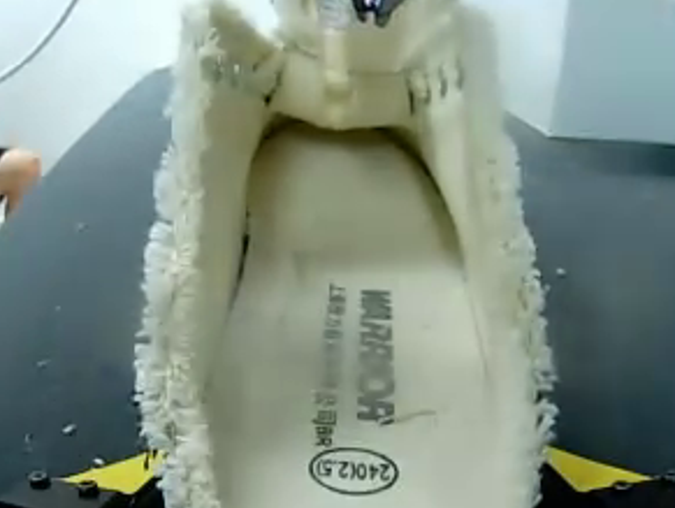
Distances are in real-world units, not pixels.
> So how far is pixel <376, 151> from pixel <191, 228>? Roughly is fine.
They're about 8 cm apart.
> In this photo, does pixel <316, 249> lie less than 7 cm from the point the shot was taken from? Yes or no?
no
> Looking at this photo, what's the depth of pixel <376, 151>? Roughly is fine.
It's 15 cm away.
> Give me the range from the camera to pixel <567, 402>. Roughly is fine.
It's roughly 14 cm from the lens.
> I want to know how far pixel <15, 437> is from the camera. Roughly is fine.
About 12 cm.
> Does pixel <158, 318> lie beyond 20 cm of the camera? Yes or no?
no
